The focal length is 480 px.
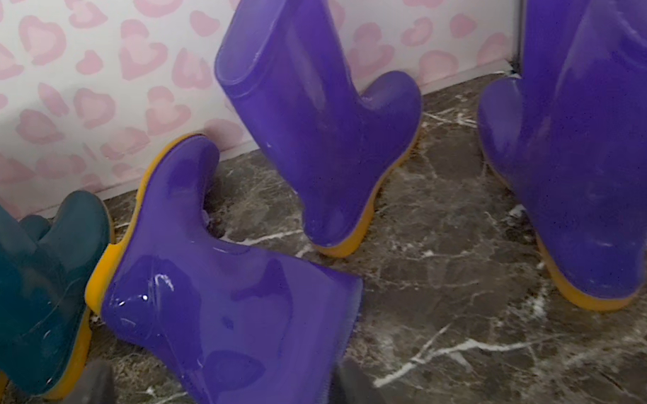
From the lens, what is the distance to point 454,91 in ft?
2.104

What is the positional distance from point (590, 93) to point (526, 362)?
230 mm

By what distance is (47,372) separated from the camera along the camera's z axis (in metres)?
0.473

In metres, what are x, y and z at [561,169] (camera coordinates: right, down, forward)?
(0.161, -0.026, 0.382)

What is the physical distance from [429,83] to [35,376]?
575 mm

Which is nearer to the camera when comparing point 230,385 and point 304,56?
point 304,56

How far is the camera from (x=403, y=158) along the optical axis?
594 millimetres

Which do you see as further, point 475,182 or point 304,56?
point 475,182

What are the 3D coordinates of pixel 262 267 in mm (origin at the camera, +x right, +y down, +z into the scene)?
(-66, 61, 504)

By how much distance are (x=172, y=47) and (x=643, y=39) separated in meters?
0.457

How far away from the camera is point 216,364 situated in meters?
0.459

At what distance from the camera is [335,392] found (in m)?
0.098

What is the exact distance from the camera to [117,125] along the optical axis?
2.019 feet

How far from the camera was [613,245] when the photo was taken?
405 millimetres

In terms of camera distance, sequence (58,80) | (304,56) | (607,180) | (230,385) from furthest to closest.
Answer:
(58,80) → (230,385) → (304,56) → (607,180)

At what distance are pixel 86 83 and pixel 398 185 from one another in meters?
0.405

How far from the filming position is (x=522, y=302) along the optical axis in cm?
48.9

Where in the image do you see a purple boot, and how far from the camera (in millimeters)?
(226, 322), 475 millimeters
